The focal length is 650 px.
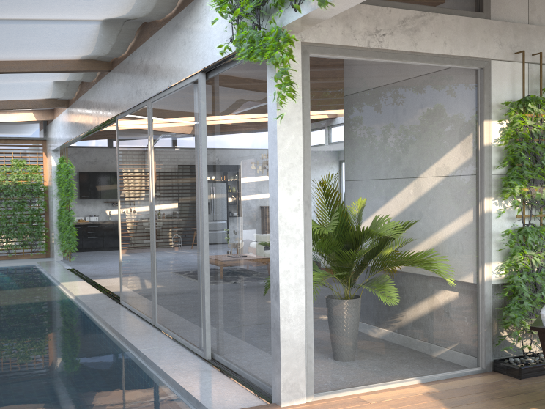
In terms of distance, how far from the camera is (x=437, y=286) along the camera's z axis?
5.39m

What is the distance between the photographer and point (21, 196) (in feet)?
53.8

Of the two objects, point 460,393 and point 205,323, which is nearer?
point 460,393

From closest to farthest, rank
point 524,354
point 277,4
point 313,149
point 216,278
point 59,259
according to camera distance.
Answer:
point 277,4 → point 313,149 → point 524,354 → point 216,278 → point 59,259

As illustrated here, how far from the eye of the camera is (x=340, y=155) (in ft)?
16.3

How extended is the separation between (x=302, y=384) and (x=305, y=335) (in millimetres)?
360

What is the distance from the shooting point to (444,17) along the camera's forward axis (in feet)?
17.4

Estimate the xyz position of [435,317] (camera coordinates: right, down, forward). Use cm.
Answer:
(134, 93, 538)

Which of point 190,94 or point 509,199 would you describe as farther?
point 190,94

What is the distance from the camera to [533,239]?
545 cm

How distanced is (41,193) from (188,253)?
37.1 feet

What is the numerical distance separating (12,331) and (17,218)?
916 centimetres

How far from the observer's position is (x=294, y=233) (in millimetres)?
4739

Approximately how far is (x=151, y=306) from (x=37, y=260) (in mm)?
9392

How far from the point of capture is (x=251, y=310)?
5.38 metres

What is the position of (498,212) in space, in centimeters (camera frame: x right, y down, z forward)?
(193, 7, 563)

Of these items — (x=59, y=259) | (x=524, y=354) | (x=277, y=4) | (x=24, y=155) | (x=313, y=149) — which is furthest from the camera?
(x=24, y=155)

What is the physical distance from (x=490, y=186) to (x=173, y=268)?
339cm

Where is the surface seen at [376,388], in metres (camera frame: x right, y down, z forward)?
(0.81, 1.43, 5.08)

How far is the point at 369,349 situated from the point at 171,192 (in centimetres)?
296

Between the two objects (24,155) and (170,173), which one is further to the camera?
(24,155)

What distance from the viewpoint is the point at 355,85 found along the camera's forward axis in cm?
502

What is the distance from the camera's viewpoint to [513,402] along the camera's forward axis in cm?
477
